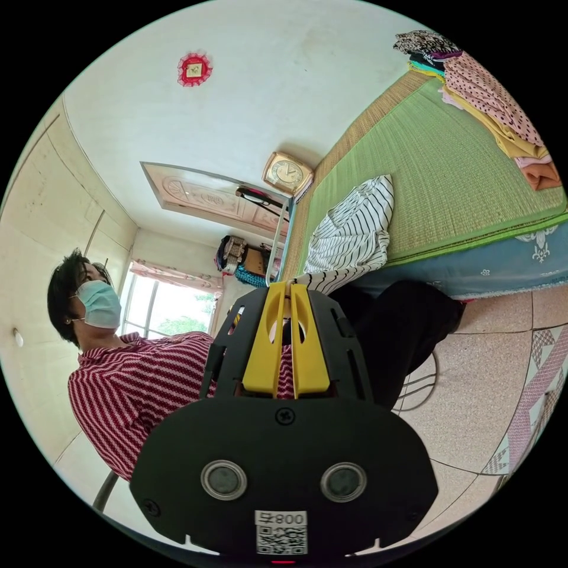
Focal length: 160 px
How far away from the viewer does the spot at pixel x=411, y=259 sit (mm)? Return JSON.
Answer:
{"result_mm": 275}
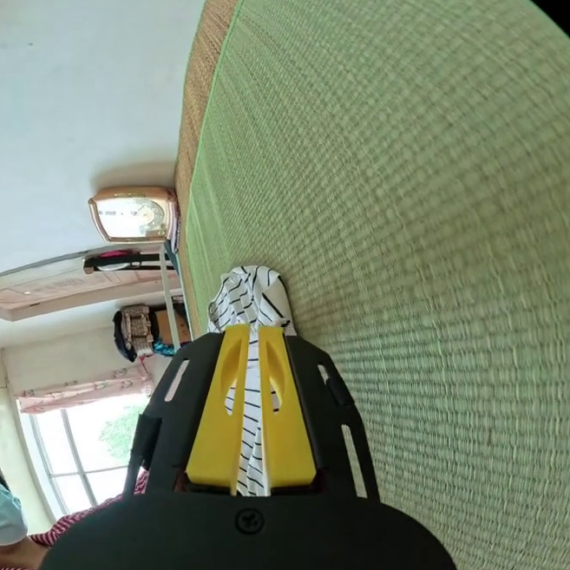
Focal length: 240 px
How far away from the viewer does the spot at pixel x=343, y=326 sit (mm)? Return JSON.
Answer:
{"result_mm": 163}
